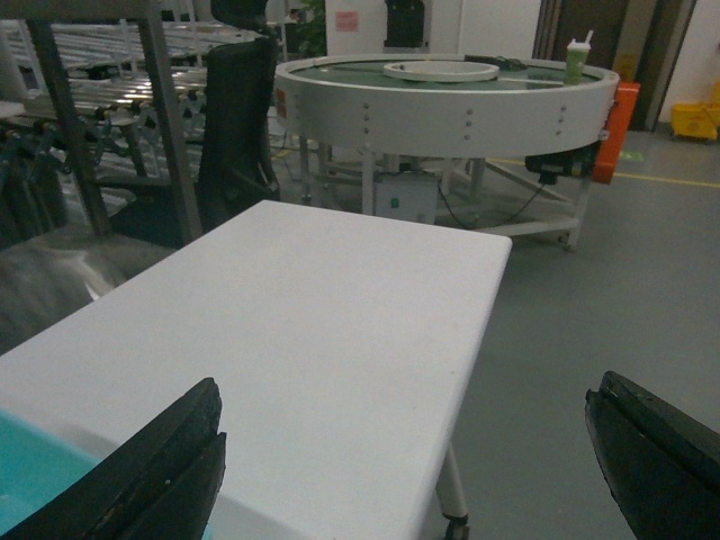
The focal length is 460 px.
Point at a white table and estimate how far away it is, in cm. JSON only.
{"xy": [327, 326], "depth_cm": 54.9}
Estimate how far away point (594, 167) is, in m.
2.035
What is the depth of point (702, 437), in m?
0.077
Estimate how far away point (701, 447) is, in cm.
7.4
